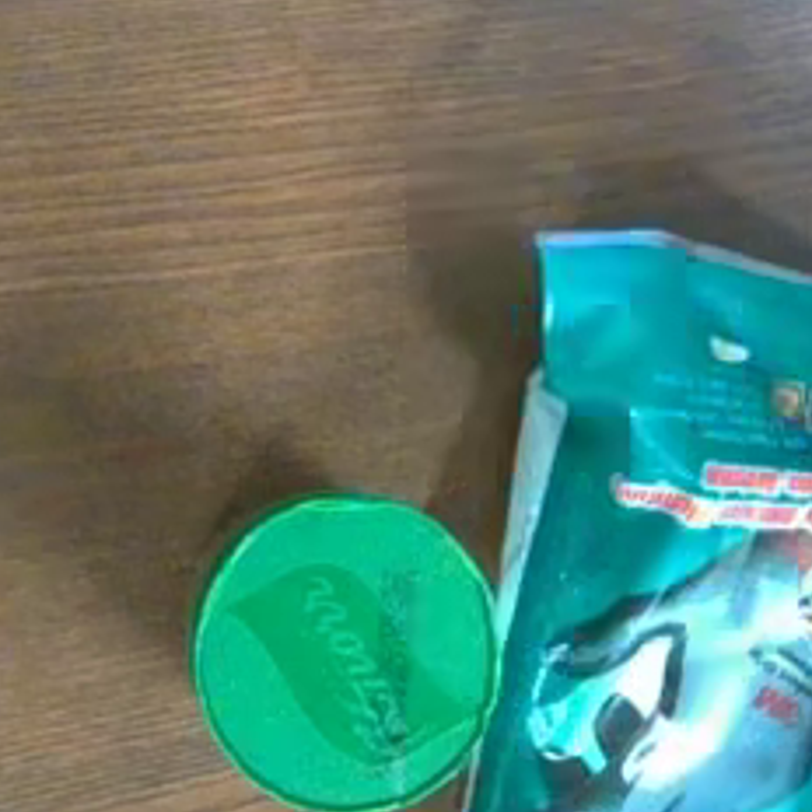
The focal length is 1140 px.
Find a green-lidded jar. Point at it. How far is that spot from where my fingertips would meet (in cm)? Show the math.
Where the fingertips would meet: at (285, 723), depth: about 9.5 cm
Green-lidded jar: at (344, 635), depth: about 24.3 cm
Ahead = object depth - fingertip depth = 24.3 - 9.5 = 14.8 cm
Right of the fingertips: about 1.1 cm
Down from the fingertips: about 3.3 cm
Straight-line distance = sqrt(ahead^2 + right^2 + down^2) = sqrt(14.8^2 + 1.1^2 + 3.3^2) = 15.2 cm
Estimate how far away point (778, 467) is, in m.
0.310
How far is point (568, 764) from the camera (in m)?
0.299
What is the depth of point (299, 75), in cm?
34.6
